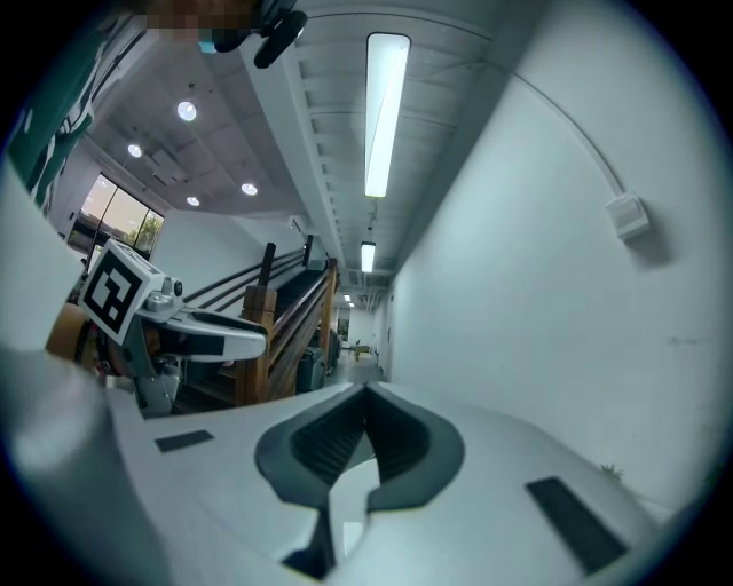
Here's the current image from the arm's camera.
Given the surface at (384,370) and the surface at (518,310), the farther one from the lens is the surface at (384,370).
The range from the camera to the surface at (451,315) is four feet.
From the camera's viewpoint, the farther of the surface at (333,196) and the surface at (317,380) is the surface at (317,380).
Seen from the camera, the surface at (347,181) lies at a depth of five feet.
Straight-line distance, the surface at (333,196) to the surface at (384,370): twelve feet.
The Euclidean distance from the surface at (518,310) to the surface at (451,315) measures two feet.
